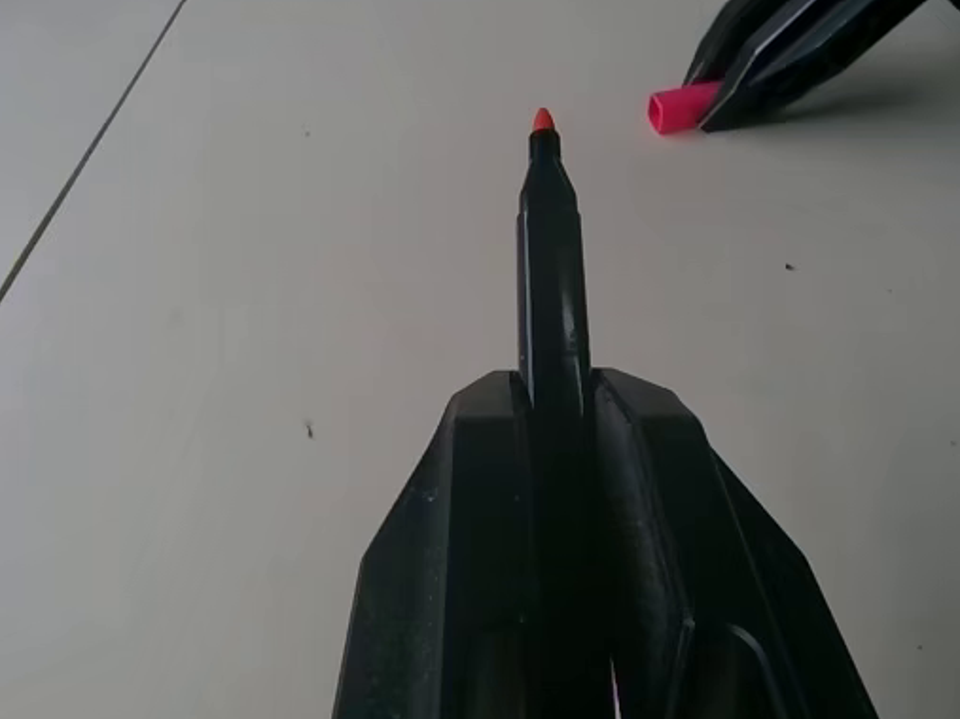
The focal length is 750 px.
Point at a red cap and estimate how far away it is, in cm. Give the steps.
Position in the image: (675, 108)
Endpoints: (648, 116), (712, 101)
Size in pixels = √((712 − 648)² + (116 − 101)²) = 66 px
Real size ≈ 2.0 cm
Depth = focal length × real size ÷ size in pixels = 750 × 2.0 ÷ 66 = 22.7 cm
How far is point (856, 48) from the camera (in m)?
0.210
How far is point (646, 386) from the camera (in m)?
0.086
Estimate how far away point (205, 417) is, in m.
0.183
